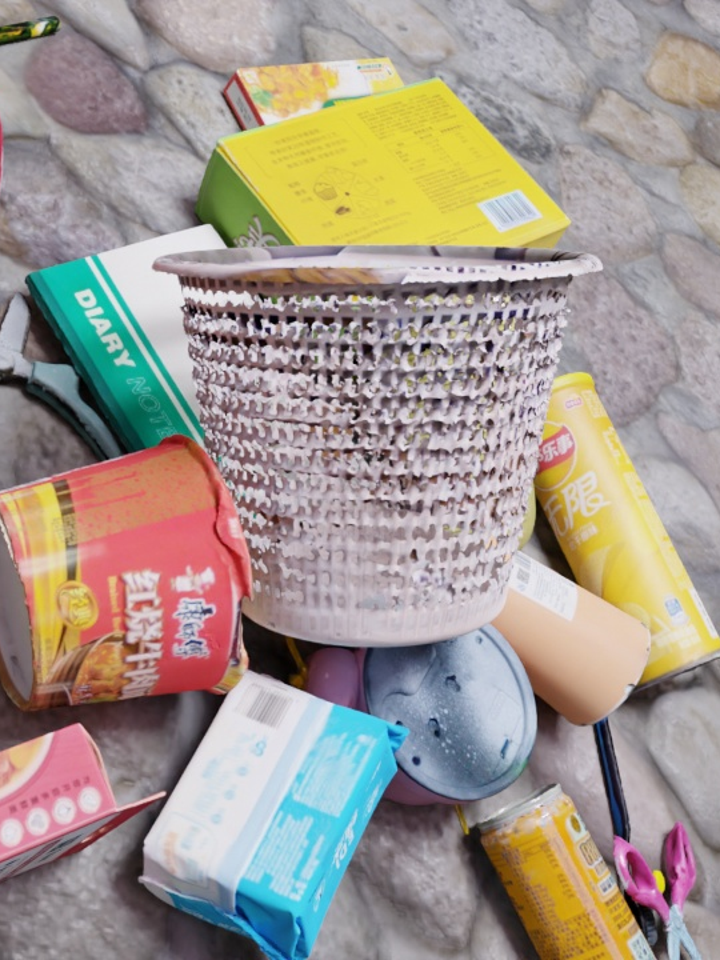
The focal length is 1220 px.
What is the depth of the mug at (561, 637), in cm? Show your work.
Edges: (500, 610), (633, 689)
Physical size: about 9.6 cm
Size in pixels = sqrt((633 - 500)^2 + (689 - 610)^2) = 155 px
Depth = focal length * physical size / size in pixels = 1220 * 9.6 / 155 = 75.6 cm
